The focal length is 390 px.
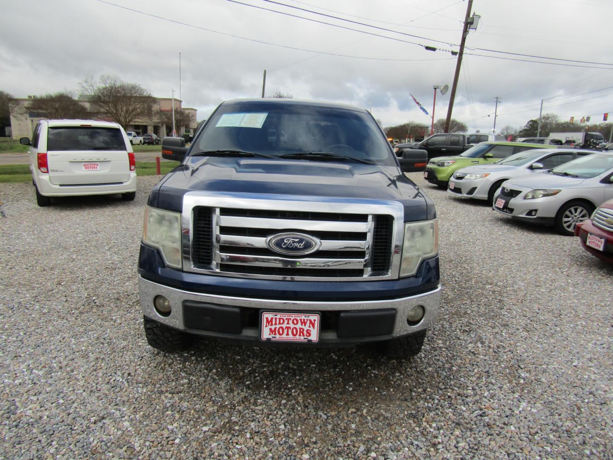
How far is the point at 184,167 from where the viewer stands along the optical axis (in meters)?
2.83

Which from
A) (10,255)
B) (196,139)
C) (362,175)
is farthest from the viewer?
(10,255)

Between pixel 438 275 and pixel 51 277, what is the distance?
408 cm

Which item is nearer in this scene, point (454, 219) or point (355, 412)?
point (355, 412)

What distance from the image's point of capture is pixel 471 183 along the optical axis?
9898mm

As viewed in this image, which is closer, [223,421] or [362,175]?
[223,421]

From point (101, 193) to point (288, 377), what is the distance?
6939 millimetres

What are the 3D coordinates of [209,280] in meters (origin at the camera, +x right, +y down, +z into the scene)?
(-0.52, 0.27, 2.11)

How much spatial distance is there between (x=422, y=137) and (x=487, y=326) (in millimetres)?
24092

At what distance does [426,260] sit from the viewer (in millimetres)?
2307

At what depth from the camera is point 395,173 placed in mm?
3012

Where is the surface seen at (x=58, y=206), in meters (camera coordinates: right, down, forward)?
(-5.17, -0.48, 8.21)

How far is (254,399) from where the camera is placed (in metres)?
2.36

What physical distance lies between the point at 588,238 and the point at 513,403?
11.6ft

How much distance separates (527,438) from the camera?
2123 mm

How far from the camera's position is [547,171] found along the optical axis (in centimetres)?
813

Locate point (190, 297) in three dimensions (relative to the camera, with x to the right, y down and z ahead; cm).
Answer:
(-62, 36, 210)

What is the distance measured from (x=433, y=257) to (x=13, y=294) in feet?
12.7

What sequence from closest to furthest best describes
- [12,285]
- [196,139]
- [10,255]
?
[196,139]
[12,285]
[10,255]

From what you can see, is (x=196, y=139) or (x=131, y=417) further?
(x=196, y=139)

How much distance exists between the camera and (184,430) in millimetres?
2094

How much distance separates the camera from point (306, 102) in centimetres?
371

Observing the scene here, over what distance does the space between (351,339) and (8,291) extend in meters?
3.59
